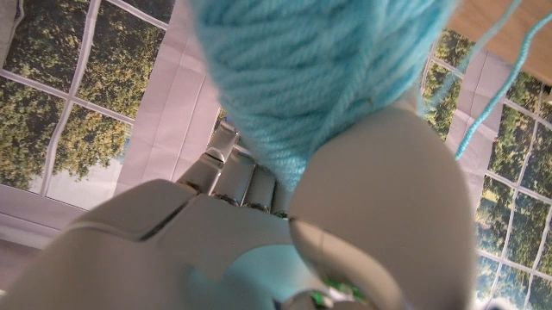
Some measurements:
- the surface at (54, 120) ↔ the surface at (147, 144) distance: 7.0 inches
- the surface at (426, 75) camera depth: 19.5 inches
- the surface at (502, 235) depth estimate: 21.4 inches
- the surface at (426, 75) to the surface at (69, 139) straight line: 32.7 inches
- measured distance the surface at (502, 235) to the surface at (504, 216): 2.0 inches
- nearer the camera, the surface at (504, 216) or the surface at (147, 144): the surface at (147, 144)
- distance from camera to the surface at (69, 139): 15.4 inches
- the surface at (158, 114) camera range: 16.2 inches
